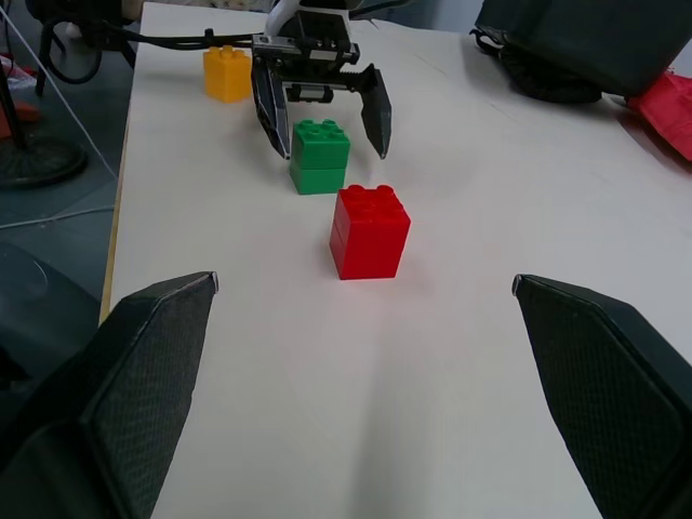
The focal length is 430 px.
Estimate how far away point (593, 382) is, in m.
0.071
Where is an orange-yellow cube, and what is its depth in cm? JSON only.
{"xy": [227, 65], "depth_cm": 36.4}
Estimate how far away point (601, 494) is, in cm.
6.8
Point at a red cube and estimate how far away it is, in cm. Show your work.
Pixel: (371, 224)
Endpoints: (368, 278), (371, 189)
Size in pixels = √((371 − 368)² + (278 − 189)²) = 89 px
Physical size ≈ 4.6 cm
Distance from the camera = focal length × physical size ÷ size in pixels = 430 × 4.6 ÷ 89 = 22.2 cm
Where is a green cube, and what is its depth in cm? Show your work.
Pixel: (320, 146)
Endpoints: (292, 143), (350, 146)
Size in pixels = √((350 − 292)² + (146 − 143)²) = 58 px
Physical size ≈ 3.7 cm
Distance from the camera = focal length × physical size ÷ size in pixels = 430 × 3.7 ÷ 58 = 27.4 cm
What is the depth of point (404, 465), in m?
0.152
